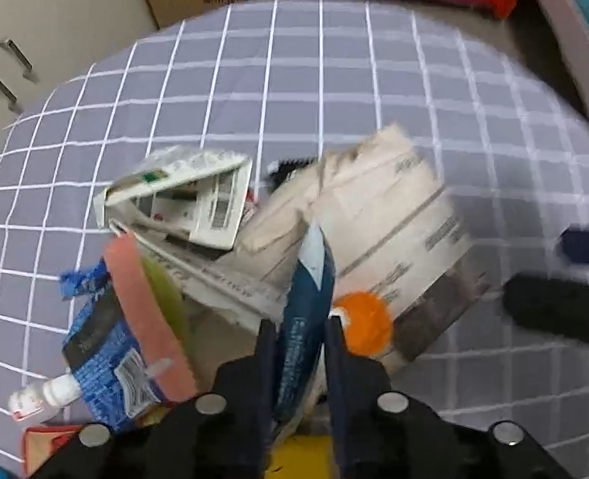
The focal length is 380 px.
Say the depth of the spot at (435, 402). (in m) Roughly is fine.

approx. 0.19 meters

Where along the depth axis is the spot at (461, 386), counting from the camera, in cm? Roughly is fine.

approx. 20 centimeters

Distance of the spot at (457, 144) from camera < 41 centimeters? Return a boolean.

true

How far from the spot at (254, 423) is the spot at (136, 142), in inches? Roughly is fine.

approx. 9 inches

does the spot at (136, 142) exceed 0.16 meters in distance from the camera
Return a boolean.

true

